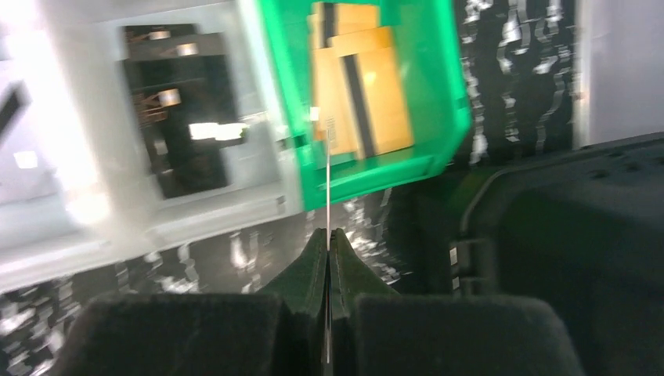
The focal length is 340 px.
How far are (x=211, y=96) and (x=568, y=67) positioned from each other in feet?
1.098

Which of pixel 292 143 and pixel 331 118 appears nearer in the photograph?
pixel 292 143

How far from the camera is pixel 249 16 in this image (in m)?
0.194

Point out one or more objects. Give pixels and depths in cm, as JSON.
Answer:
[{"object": "green bin", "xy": [438, 149], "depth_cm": 26.1}, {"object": "thin credit card", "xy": [326, 188], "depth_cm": 22.8}]

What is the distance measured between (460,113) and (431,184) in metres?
0.077

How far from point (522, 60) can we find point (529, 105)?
0.139 feet

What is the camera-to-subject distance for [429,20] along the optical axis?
0.751 ft

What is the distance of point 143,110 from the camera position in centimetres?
25.2

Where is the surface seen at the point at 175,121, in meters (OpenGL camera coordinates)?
(-0.120, 0.053, -0.258)

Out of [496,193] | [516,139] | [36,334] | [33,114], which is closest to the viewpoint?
[496,193]

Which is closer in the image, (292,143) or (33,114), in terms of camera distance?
(292,143)

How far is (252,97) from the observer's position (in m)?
0.270

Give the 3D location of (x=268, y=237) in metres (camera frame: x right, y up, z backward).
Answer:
(-0.056, -0.040, -0.296)

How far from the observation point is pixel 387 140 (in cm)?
29.5

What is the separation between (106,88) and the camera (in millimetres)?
234

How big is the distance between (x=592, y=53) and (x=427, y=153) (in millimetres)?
219

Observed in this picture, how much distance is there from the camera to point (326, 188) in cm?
22.8

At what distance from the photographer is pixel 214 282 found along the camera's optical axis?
292mm
